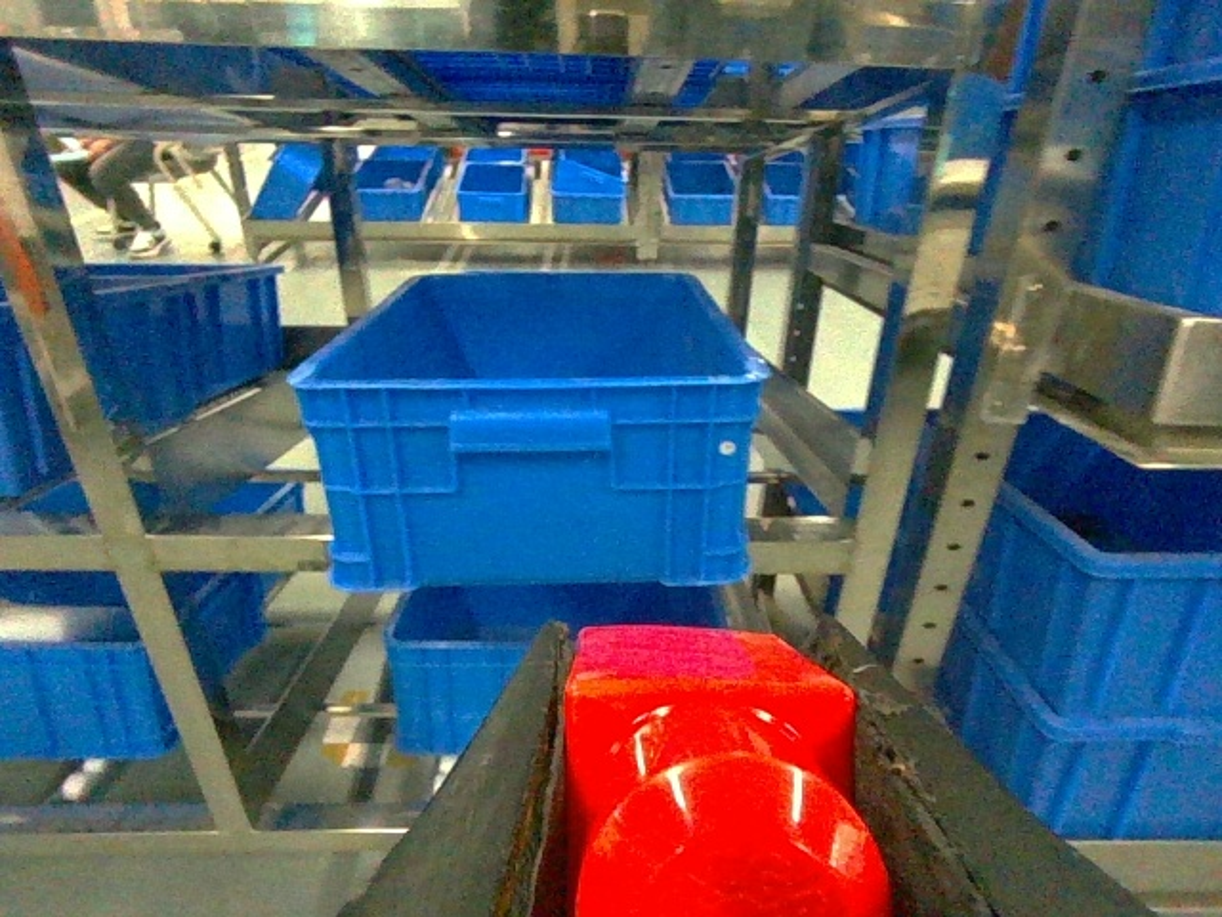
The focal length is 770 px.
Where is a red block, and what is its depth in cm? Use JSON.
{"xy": [707, 763], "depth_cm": 7.0}
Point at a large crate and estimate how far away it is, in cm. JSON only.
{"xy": [535, 449], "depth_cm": 51.6}
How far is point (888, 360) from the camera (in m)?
0.604
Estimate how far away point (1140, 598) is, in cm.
65.9
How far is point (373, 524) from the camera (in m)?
0.551
